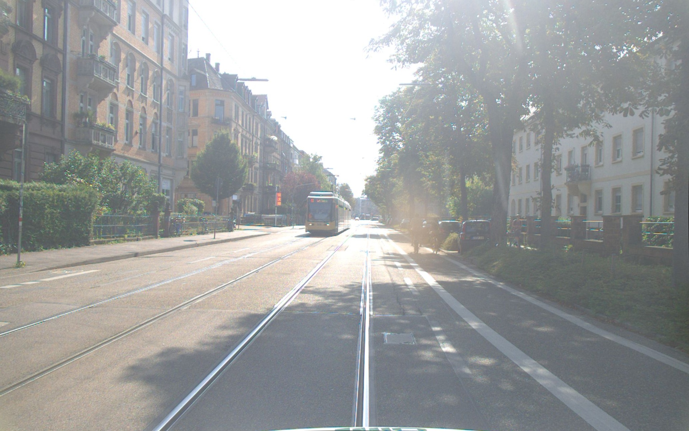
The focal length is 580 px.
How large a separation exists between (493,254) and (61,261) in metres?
13.5

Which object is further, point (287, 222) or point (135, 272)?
point (287, 222)

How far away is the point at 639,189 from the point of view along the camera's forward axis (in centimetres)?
3239

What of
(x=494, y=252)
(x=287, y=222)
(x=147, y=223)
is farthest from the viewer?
(x=287, y=222)

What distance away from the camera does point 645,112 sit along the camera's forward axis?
981 centimetres

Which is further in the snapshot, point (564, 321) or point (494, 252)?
point (494, 252)

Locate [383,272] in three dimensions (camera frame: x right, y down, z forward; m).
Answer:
(0.94, 1.64, 16.47)

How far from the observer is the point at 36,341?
6.85 metres

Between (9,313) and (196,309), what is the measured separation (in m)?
2.67

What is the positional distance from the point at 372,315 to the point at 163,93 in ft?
139

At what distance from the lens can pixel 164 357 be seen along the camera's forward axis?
20.4 feet

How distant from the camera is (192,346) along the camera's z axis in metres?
6.78

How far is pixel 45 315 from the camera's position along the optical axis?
859 cm

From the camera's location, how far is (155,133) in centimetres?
4663

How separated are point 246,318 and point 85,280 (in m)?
6.34

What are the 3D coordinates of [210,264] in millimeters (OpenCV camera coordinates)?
(-4361, 1549, 18091)

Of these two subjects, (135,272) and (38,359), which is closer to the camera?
(38,359)

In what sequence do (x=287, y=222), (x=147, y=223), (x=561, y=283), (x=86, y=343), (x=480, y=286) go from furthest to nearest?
(x=287, y=222) → (x=147, y=223) → (x=480, y=286) → (x=561, y=283) → (x=86, y=343)

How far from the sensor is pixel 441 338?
7591mm

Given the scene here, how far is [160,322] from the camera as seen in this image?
833 centimetres

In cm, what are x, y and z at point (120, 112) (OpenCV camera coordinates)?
(-1567, -650, 3957)

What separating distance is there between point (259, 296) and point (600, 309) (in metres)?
6.11

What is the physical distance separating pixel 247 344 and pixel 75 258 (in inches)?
545
